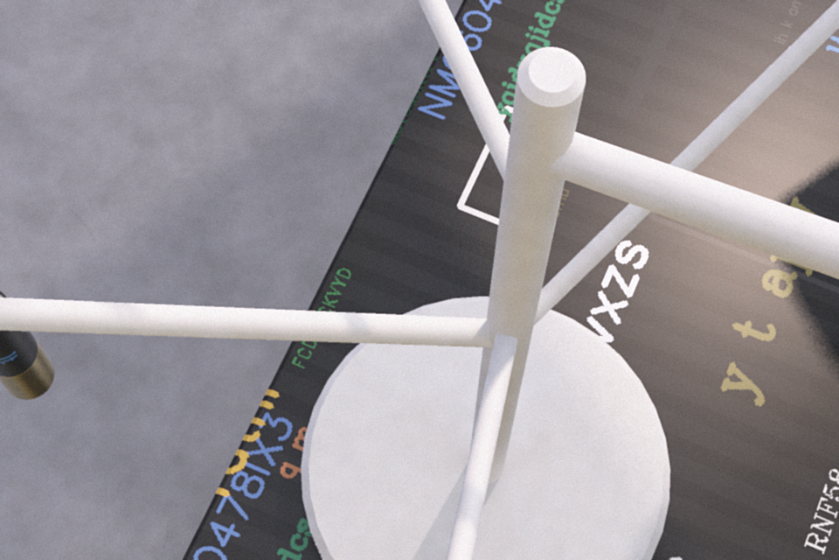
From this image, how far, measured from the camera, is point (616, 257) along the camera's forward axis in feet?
1.923

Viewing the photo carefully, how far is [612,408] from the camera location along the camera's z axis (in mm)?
548

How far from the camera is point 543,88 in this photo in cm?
27.7

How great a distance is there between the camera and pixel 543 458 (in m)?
0.541

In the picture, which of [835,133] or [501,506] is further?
[835,133]

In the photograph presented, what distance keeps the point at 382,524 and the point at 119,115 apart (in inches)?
41.27

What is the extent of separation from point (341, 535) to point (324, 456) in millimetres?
30

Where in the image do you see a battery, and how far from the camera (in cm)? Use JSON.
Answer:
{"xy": [24, 365], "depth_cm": 39.5}

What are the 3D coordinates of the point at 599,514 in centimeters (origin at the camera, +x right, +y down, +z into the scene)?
(6.4, 8.4, 53.3)

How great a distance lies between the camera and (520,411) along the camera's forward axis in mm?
547

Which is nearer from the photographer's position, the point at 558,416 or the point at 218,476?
the point at 558,416

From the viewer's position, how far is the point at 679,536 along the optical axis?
1.785ft

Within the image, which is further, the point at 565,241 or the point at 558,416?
the point at 565,241

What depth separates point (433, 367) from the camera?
0.554 m

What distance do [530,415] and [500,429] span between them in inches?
2.93

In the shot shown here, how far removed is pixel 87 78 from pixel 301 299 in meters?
0.332

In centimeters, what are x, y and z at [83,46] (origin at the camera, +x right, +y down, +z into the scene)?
(-34.7, -24.0, 153.6)

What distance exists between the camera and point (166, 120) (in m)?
1.504
